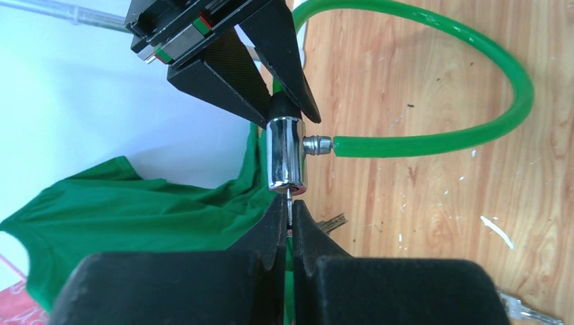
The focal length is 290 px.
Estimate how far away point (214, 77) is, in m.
0.141
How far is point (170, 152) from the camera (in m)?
0.700
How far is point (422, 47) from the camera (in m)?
0.327
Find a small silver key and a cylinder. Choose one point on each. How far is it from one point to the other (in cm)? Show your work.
Small silver key: at (519, 311), depth ~ 22.9 cm
Cylinder: at (285, 126), depth ~ 15.8 cm
Gap across the image ~ 22.9 cm
Depth gap = 22.9 - 15.8 = 7.1 cm
Straight-line distance = sqrt(gap across the image**2 + depth gap**2) = sqrt(22.9**2 + 7.1**2) = 24.0 cm
